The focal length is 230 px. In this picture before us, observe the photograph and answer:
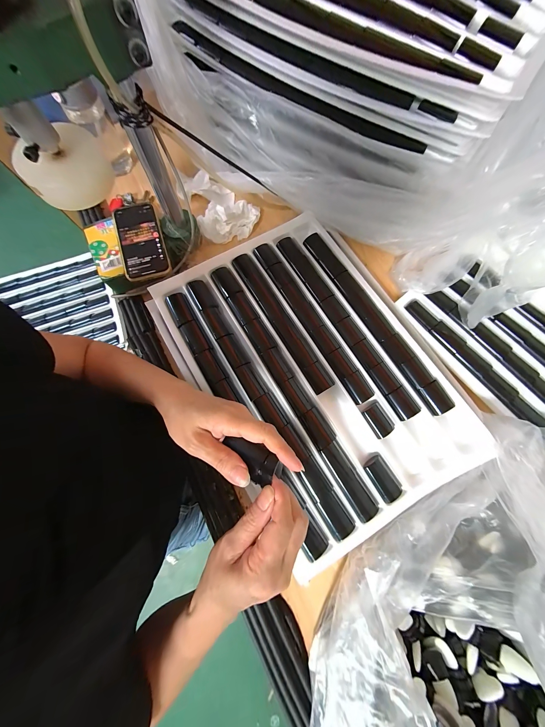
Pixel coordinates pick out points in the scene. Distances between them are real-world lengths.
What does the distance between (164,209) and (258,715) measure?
1.677 metres

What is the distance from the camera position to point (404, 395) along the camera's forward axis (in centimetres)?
36.5

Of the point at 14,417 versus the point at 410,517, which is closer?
the point at 14,417

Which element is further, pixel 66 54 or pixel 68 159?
pixel 68 159

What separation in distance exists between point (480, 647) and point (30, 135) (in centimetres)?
81.8

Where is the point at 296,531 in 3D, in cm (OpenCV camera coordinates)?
(2.0, 14.0, 19.4)

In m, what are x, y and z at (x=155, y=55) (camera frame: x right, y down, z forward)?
(-0.175, -0.461, 0.349)

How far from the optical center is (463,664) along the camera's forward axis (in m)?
0.314

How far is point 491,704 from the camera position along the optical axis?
0.293 m

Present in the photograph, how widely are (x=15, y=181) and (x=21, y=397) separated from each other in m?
1.975

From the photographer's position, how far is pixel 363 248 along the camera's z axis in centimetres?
49.3

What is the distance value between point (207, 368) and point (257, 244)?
246mm

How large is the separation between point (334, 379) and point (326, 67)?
404 mm

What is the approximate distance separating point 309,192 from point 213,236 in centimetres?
20.3

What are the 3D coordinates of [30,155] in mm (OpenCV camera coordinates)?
(-265, -228, 255)

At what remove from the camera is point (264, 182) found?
0.415 meters

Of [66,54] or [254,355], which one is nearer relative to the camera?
[66,54]

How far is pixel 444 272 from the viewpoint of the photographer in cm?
43.0

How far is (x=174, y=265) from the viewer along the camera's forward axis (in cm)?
45.9

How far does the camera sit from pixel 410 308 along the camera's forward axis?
0.435 meters

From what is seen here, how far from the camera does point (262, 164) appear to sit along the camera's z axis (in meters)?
0.425
